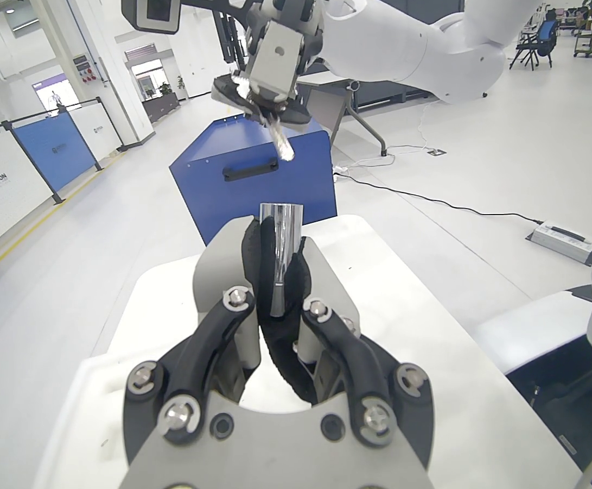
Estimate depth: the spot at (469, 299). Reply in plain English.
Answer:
Seen from the camera, the spot at (469, 299) lies at a depth of 1.127 m.
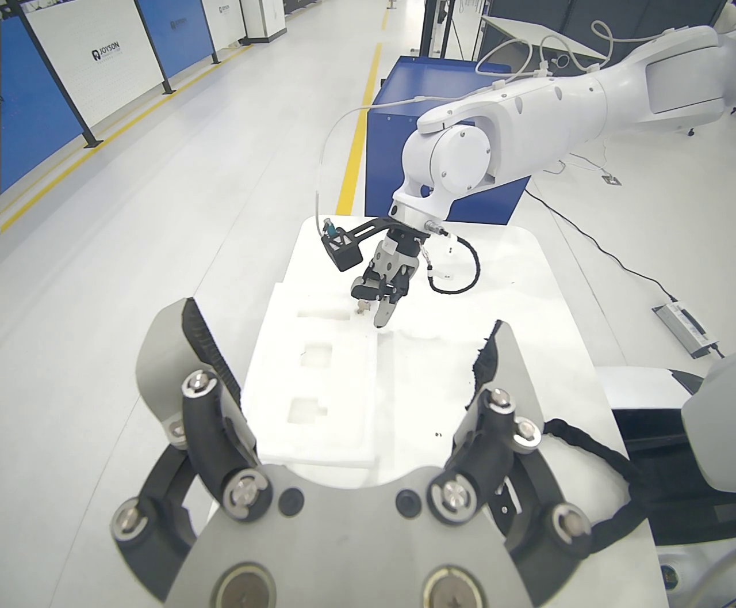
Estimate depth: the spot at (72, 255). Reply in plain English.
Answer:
Seen from the camera, the spot at (72, 255) lies at a depth of 1.553 m.
